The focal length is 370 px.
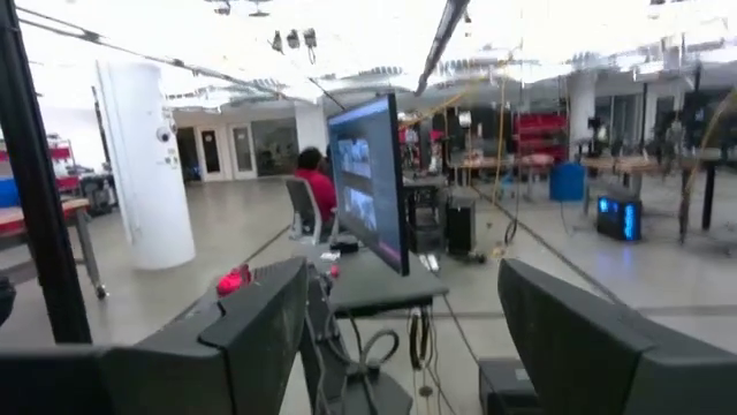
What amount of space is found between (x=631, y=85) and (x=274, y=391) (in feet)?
20.51

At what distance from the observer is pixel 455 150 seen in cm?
544.3

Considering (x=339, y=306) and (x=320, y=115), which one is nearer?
(x=339, y=306)

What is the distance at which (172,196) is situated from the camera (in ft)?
13.56

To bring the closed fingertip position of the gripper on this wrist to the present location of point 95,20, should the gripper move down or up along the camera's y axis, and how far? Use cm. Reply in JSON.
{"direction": "up", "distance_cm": 159.6}

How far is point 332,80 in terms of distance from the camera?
17.327 feet

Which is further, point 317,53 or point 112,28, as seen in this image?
point 317,53

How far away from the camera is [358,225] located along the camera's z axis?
47.94 inches

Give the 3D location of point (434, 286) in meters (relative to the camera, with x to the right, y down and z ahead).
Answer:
(0.198, 0.234, 1.119)

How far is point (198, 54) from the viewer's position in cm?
415.7

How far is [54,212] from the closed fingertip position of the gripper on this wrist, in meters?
0.59

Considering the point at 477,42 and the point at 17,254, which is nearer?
the point at 17,254

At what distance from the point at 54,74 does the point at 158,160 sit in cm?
218.1

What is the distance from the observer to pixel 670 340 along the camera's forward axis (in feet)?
0.20

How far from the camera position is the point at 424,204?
15.251 feet

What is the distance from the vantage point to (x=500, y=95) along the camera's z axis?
5244 millimetres

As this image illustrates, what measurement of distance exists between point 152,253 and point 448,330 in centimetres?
329.2

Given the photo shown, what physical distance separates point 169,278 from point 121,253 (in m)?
1.50

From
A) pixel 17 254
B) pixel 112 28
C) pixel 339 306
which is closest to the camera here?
pixel 339 306

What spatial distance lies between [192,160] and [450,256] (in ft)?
13.37

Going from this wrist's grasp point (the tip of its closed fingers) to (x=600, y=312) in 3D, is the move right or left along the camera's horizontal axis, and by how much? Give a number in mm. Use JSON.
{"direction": "right", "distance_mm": 34}

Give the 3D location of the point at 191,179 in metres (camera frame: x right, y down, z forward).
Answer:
(-2.761, -0.451, 5.802)

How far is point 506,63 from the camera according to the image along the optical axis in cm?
496.4

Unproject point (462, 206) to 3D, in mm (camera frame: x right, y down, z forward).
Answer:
(1033, -14, 4125)

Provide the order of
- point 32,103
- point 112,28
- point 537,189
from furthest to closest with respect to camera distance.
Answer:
point 537,189 → point 112,28 → point 32,103

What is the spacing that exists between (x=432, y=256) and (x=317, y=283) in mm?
3662

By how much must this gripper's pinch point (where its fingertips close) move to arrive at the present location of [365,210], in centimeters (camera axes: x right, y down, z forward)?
(-2.0, -1.2, 100.8)
